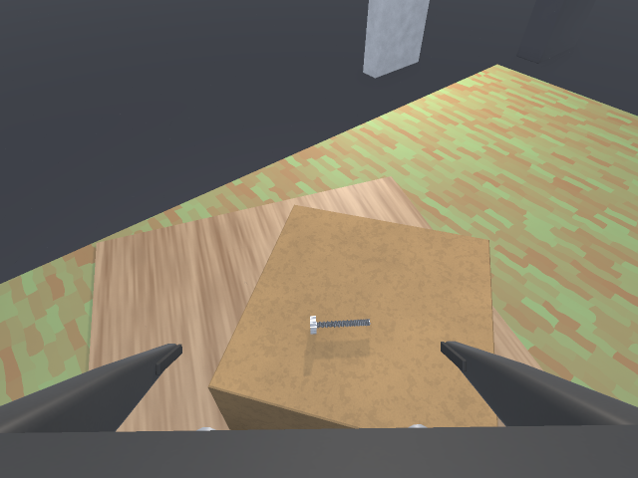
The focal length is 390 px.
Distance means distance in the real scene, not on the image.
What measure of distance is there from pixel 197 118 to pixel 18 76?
3.658ft

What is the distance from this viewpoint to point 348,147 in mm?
461

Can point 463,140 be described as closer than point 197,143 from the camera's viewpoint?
Yes

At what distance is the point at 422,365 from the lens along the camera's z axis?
200 mm

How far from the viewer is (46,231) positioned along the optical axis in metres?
1.227

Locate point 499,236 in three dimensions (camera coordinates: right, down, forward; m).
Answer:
(0.169, -0.002, 0.360)

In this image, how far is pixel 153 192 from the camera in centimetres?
135.9

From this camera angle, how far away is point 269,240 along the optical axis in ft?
1.159

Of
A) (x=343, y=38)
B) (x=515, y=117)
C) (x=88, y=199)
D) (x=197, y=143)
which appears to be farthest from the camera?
(x=343, y=38)

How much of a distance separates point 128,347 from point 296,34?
8.354 feet

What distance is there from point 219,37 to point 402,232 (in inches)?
100.59

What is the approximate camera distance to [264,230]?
0.362 m

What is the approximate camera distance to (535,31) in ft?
6.727

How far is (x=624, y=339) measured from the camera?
0.941 ft

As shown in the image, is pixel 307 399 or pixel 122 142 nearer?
pixel 307 399

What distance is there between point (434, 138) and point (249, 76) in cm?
177.2

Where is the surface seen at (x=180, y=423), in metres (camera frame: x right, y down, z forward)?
(-0.087, 0.117, 0.244)
